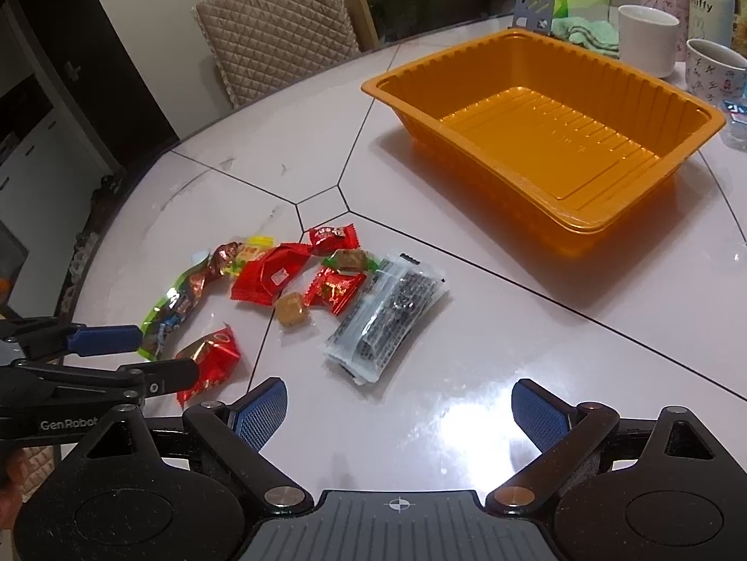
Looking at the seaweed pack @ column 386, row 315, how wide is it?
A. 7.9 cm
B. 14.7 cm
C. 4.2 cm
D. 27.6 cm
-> C
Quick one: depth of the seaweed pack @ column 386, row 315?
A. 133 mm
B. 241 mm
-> B
